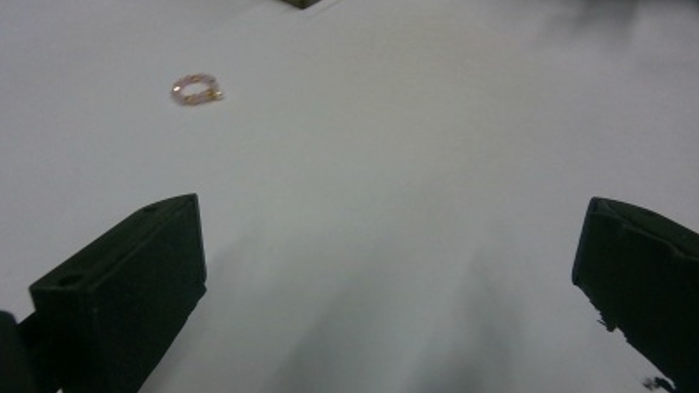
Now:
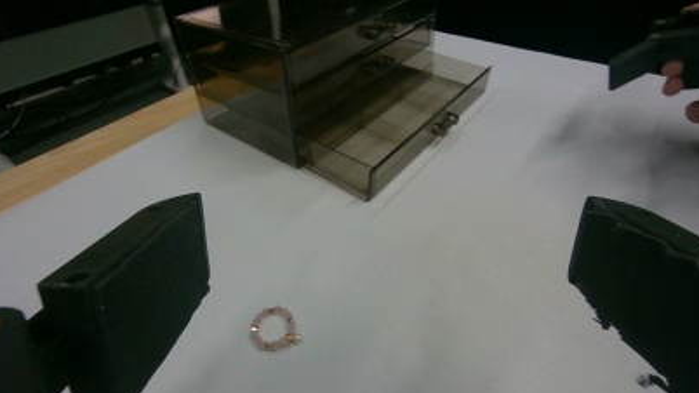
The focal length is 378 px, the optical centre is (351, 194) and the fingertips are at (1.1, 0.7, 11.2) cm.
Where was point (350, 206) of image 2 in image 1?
[283, 13]
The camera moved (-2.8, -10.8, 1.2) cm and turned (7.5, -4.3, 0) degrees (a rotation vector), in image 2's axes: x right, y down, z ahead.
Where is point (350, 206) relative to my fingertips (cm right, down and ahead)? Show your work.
Match in image 1: (283, 13)
Lens distortion: small
Without the rotation = (283, 13) rotated by (-7.5, 4.3, 0) degrees = (315, 72)
Shift in y = 72 - 206 = -134 px
Pixels from centre = 72 - 194 = -122 px
Depth = (focal length * move down - pixels from centre * move ahead) / shift = (378 * (-10.8) - (-122) * 1.2) / (-134) = (-4082.4 - (-146.4)) / (-134) = -3936 / (-134) = 29.4 cm
Right of the camera = (x - centre x) * depth / focal length = (350 - 351) * 29.4 / 378 = -0.1 cm
Down from the camera = (y - centre y) * depth / focal length = (206 - 194) * 29.4 / 378 = 0.9 cm
From the fingertips = (right, down, depth) - fingertips = (-0.1, 0.9, 29.4) - (1.1, 0.7, 11.2) = (-1.2, 0.2, 18.2) cm
Between the fingers? no
